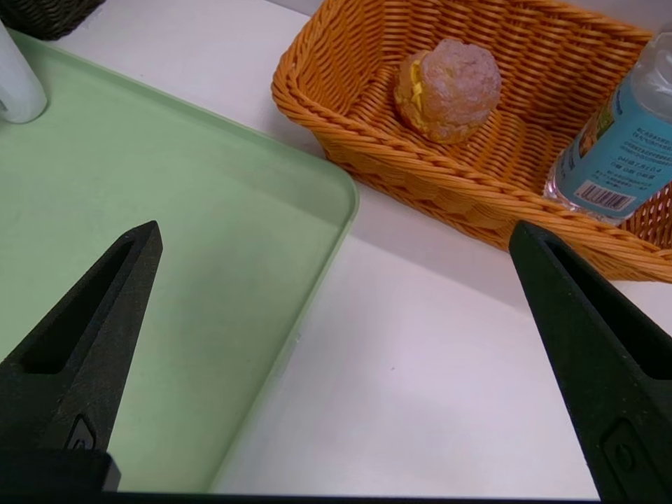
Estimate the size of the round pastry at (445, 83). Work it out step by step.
True size: about 6.9 cm
Opposite edges: (430, 51), (469, 134)
Size in the image = sqrt((469 - 430)^2 + (134 - 51)^2) = 92 px
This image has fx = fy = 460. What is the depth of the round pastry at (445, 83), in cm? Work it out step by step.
Depth = focal length * true size / size in the image = 460 * 6.9 / 92 = 34.5 cm
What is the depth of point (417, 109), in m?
0.34
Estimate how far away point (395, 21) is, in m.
0.37
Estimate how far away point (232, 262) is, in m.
0.32
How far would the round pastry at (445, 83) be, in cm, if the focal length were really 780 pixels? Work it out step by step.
Depth = focal length * true size / size in the image = 780 * 6.9 / 92 = 58.5 cm
